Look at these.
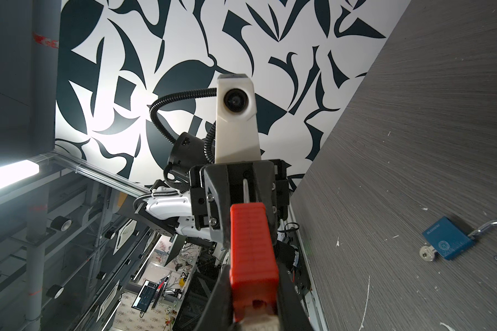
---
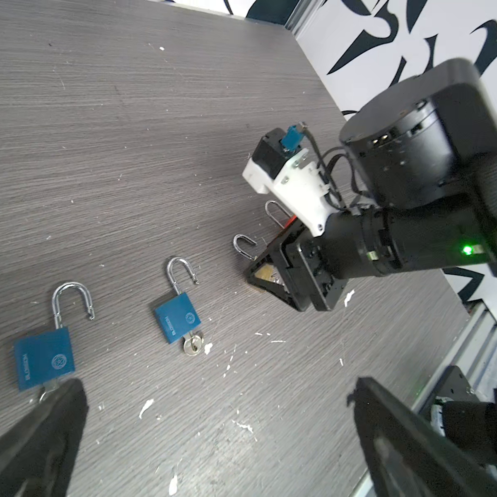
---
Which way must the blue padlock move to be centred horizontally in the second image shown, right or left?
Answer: right
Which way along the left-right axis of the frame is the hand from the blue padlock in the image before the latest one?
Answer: left
